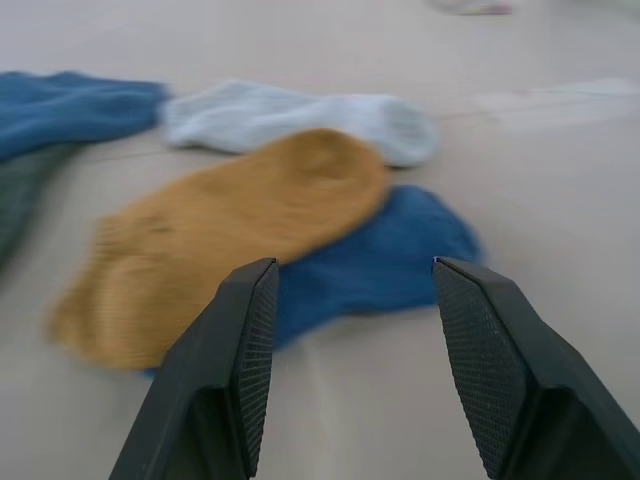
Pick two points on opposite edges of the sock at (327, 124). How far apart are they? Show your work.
Real span: about 17.2 cm
Edge pixels: (164, 110), (435, 134)
Span in pixels = sqrt((435 - 164)^2 + (134 - 110)^2) = 272 px
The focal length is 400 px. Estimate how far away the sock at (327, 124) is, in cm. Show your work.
Distance from the camera = focal length * real span / span in pixels = 400 * 17.2 / 272 = 25.3 cm
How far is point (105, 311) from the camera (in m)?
0.131
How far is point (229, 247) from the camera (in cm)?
16.0
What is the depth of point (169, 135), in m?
0.237
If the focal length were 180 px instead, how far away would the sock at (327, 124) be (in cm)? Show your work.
Distance from the camera = focal length * real span / span in pixels = 180 * 17.2 / 272 = 11.4 cm
